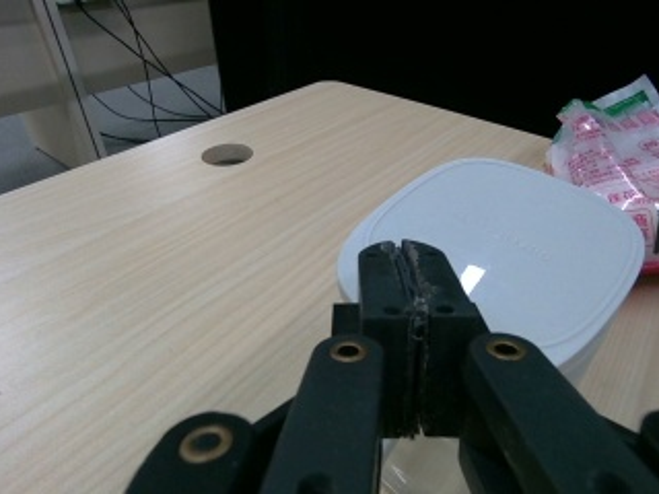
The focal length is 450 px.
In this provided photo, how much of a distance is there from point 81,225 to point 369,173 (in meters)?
0.240

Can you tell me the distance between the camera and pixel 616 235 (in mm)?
148

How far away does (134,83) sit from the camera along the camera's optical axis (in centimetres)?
156.6

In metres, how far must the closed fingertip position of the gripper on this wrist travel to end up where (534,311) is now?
0.043

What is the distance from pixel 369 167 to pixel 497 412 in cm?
37.6

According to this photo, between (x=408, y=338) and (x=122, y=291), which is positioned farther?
(x=122, y=291)

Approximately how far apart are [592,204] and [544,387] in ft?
0.416

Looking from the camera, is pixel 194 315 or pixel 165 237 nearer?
pixel 194 315

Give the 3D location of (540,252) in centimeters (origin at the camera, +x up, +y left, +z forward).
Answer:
(-0.2, -7.3, 14.9)

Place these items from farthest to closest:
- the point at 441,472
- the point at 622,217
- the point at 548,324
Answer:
the point at 441,472 > the point at 622,217 > the point at 548,324

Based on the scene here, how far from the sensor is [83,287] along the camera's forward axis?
294 millimetres

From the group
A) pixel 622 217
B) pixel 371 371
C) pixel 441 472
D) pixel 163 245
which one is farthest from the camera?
pixel 163 245

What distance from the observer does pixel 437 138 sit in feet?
1.575

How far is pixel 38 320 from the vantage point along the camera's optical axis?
0.271 m

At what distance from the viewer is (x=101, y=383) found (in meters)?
0.235

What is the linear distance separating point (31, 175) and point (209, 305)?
6.105ft

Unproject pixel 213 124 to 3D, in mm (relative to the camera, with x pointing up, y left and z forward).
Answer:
(137, 129, 508)

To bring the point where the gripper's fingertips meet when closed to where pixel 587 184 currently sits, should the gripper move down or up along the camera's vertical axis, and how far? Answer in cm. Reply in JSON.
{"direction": "up", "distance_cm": 5.0}

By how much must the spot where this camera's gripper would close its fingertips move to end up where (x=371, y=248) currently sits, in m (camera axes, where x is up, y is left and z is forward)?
(0.006, 0.006, 0.021)

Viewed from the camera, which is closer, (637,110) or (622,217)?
(622,217)

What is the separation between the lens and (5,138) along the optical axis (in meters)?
2.019

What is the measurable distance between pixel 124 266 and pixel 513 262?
0.845ft

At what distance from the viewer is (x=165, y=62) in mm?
1595

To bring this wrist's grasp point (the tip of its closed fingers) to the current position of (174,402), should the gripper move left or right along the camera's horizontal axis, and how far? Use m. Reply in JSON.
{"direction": "left", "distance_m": 0.095}

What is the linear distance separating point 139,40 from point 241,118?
122.8 centimetres

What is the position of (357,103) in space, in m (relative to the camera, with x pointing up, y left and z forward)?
(0.182, -0.036, 0.564)

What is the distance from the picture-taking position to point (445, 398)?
0.082m
